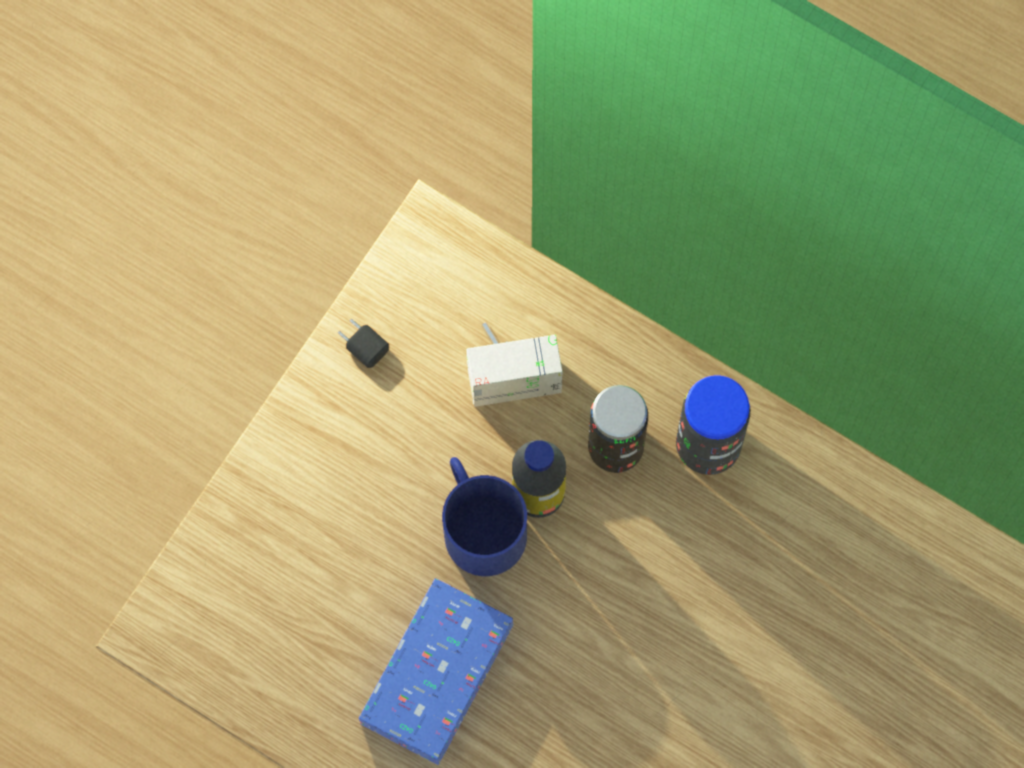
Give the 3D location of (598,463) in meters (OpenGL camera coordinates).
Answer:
(0.093, -0.086, -3.017)

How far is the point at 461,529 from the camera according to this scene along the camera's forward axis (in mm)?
3012

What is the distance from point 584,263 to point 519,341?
0.953 meters

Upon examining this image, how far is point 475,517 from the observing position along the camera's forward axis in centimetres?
301.5

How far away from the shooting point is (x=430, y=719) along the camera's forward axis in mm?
2918

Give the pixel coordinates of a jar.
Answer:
(713,425)

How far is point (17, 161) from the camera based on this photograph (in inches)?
161.45

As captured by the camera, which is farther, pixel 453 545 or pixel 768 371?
pixel 768 371

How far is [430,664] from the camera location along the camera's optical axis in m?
2.934

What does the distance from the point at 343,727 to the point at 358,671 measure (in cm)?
6.2

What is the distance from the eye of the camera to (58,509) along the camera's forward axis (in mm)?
3951

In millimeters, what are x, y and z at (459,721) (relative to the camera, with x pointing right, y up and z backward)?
(-55, -353, -2933)

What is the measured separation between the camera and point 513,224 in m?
4.069

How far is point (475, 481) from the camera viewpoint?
2.950 metres

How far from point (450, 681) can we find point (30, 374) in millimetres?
1288

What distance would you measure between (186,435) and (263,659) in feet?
3.436

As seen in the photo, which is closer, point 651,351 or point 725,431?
point 725,431

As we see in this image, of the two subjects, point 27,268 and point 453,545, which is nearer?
point 453,545
